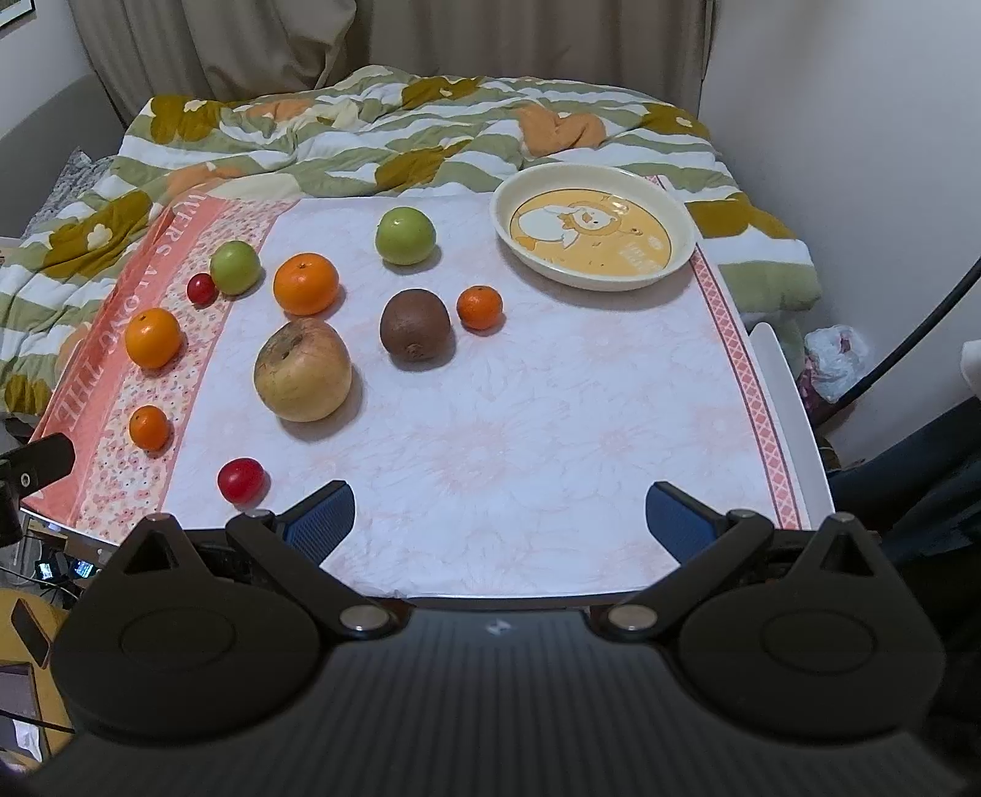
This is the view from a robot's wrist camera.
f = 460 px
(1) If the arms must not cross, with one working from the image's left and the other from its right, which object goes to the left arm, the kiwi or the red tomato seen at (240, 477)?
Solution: the red tomato
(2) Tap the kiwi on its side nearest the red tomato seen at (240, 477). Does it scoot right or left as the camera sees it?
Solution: right
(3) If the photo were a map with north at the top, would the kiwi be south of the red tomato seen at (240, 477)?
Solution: no
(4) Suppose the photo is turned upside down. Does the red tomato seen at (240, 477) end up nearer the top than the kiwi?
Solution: yes
